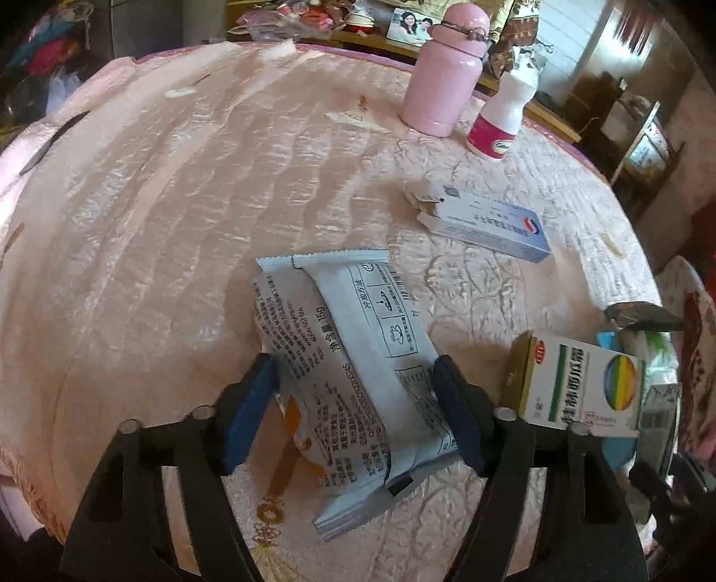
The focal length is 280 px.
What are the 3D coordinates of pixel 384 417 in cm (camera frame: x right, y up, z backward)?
(1.1, -4.6, -9.4)

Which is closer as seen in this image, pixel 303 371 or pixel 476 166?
pixel 303 371

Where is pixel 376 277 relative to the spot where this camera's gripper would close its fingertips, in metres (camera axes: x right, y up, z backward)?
(0.011, 0.042, -0.005)

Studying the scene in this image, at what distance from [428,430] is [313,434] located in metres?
0.04

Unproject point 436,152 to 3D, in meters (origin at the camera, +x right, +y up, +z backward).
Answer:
(0.082, 0.140, -0.243)

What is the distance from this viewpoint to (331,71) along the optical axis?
335 mm

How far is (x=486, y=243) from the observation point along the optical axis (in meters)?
0.18

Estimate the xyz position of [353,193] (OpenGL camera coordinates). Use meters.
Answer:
(-0.001, 0.071, -0.187)

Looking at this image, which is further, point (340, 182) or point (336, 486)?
point (340, 182)

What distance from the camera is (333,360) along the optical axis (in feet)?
0.35

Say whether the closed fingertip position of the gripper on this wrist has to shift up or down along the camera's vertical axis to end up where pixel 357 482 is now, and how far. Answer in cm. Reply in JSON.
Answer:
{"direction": "down", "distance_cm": 3.5}

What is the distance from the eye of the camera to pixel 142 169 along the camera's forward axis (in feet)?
0.55

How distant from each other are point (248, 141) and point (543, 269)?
0.901 ft

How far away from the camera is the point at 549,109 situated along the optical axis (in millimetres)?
940

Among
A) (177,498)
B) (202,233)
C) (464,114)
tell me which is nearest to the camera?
(177,498)

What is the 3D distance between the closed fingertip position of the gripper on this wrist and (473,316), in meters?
0.08

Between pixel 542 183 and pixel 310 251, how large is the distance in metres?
0.32

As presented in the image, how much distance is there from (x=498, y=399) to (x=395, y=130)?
0.855ft

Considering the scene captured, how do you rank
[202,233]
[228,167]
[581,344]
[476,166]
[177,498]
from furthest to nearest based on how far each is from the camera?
[476,166] → [228,167] → [202,233] → [581,344] → [177,498]

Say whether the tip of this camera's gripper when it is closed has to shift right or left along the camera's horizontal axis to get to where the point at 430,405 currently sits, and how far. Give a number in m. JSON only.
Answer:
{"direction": "right", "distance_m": 0.031}

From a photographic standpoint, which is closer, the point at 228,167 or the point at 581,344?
the point at 581,344

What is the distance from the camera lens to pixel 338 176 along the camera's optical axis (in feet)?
0.63

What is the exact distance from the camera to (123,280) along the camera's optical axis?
4.83 inches

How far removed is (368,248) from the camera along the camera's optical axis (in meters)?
0.16

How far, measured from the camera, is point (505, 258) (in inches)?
7.32

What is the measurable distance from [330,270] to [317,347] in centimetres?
3.9

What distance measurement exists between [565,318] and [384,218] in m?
0.16
